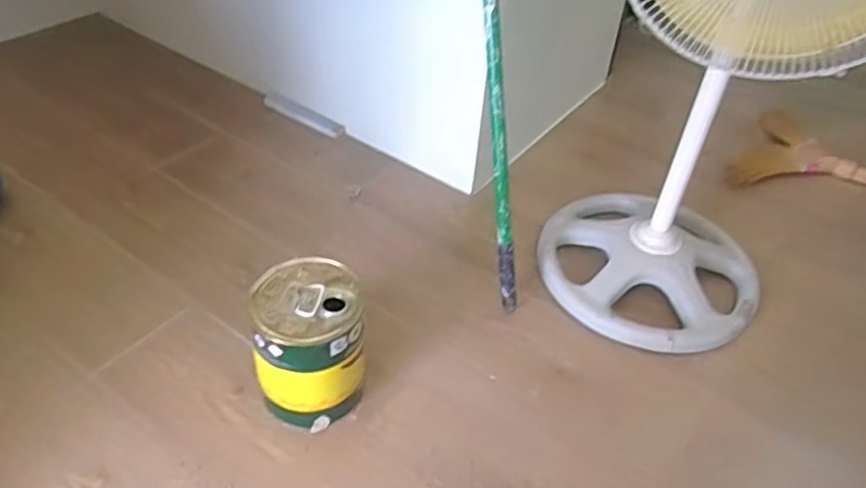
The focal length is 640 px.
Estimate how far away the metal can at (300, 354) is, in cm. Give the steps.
Endpoints: (302, 257), (314, 432)
Physical size: about 26.5 cm
Size in pixels = sqrt((314 - 302)^2 + (432 - 257)^2) = 175 px
Depth = focal length * physical size / size in pixels = 640 * 26.5 / 175 = 96.9 cm
